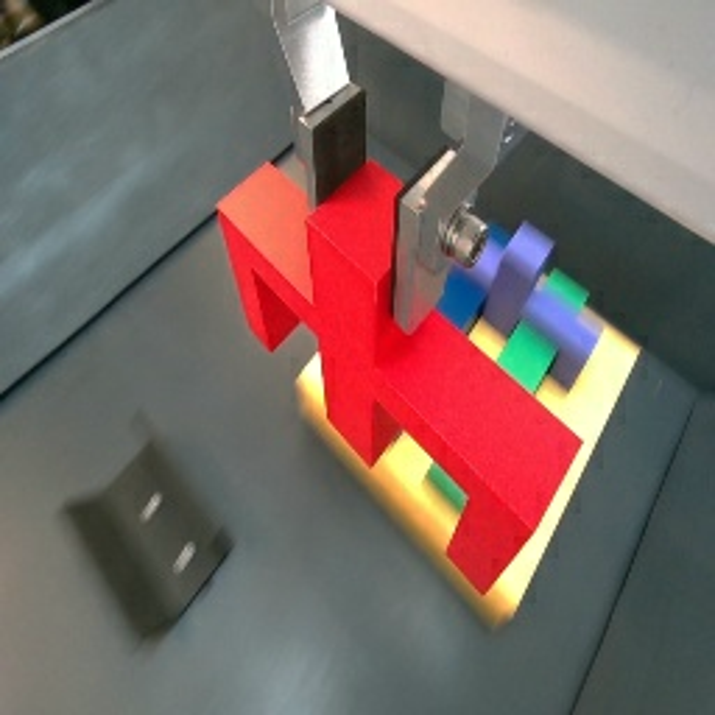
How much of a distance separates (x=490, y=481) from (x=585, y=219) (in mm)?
397

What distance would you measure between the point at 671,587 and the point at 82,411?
55.0 centimetres

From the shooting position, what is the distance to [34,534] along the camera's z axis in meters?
0.39

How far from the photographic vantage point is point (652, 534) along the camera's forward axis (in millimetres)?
384

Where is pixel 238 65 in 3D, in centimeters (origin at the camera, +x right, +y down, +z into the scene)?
(-14.4, -28.5, 56.3)

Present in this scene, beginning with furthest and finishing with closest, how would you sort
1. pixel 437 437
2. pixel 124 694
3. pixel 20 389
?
pixel 20 389 → pixel 124 694 → pixel 437 437

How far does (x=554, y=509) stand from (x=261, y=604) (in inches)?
9.89

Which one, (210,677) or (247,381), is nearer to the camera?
(210,677)

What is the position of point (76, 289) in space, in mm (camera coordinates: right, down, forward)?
(-301, -57, 477)

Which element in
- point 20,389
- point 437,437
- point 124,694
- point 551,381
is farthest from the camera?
point 20,389

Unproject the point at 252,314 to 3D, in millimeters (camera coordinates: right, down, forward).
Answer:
(-52, -17, 233)

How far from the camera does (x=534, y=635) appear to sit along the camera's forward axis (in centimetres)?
36.2

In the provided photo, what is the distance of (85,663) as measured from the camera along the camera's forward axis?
35.2 centimetres

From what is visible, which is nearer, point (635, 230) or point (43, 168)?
point (635, 230)

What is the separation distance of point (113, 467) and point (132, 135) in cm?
28.6

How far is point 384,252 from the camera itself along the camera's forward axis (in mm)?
133

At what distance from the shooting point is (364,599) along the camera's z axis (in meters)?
0.37

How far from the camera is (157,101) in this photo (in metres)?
0.51

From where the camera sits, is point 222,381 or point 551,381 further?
point 222,381

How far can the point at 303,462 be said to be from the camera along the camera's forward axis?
0.42 metres

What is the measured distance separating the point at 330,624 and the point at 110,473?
23.7 cm

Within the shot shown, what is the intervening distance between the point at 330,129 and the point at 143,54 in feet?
1.60

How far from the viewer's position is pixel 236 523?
39.9cm
